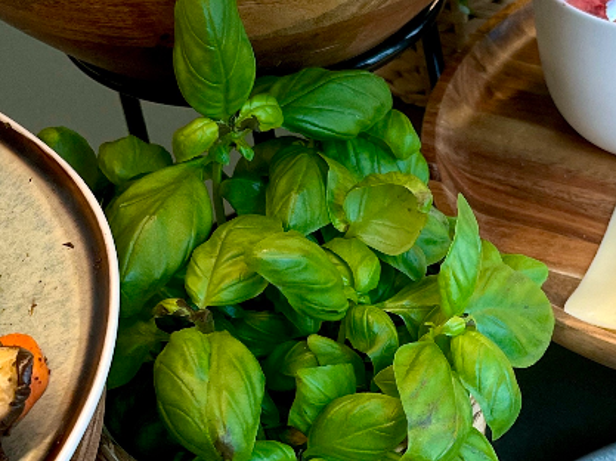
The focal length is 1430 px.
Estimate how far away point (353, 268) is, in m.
0.54
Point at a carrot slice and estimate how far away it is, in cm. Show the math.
Pixel: (36, 371)
Opposite edges: (19, 334), (40, 396)
Size in the image = √((40 − 19)² + (396 − 334)²) = 65 px
Real size ≈ 1.9 cm
Distance from the camera = focal length × real size ÷ size in the image = 1430 × 1.9 ÷ 65 = 41.8 cm
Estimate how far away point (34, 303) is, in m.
0.46
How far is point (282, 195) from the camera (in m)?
0.54
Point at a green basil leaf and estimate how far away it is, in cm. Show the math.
Pixel: (157, 231)
Opposite edges: (123, 313), (185, 166)
Size in the image = √((185 − 123)² + (313 − 166)²) = 160 px
Real size ≈ 5.9 cm
Distance from the camera = focal length × real size ÷ size in the image = 1430 × 5.9 ÷ 160 = 52.7 cm
